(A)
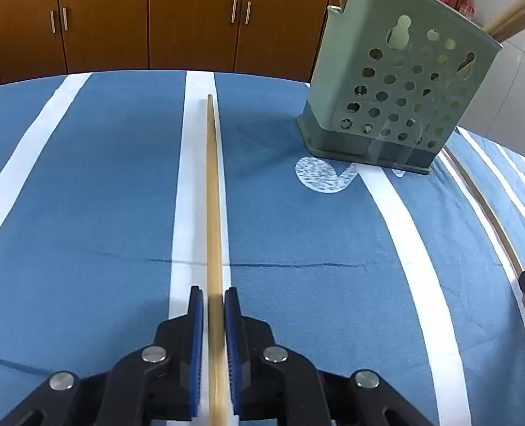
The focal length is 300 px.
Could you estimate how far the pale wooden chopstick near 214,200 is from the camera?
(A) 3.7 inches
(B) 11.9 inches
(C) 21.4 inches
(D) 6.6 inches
(D)
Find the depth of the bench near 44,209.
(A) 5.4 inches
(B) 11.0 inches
(A)
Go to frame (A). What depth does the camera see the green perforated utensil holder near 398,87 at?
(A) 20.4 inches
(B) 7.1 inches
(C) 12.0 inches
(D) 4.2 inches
(B)
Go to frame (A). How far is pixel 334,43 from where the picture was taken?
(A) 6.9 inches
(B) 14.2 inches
(A)
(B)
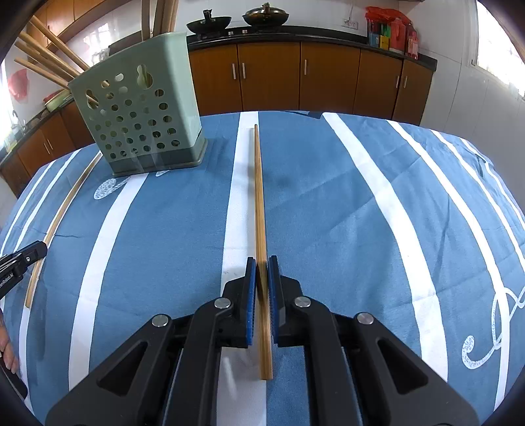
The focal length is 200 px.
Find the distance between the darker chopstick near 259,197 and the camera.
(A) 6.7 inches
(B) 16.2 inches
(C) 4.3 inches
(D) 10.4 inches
(A)
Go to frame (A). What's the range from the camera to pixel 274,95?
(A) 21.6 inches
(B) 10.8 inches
(B)
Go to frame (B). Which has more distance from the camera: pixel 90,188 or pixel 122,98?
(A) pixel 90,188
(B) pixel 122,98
(A)
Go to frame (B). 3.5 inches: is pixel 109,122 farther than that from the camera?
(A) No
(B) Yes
(B)
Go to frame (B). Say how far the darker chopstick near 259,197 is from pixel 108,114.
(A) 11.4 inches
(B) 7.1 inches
(B)
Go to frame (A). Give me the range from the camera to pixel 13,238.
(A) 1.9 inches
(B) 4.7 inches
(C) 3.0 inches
(B)
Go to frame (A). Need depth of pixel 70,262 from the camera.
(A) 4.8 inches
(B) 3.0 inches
(A)
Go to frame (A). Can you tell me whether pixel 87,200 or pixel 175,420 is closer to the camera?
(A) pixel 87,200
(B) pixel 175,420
(B)
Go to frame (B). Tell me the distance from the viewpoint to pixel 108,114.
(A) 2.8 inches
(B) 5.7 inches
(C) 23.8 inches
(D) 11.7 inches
(B)
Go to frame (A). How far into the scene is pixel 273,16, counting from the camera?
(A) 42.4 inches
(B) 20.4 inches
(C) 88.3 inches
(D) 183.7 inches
(A)
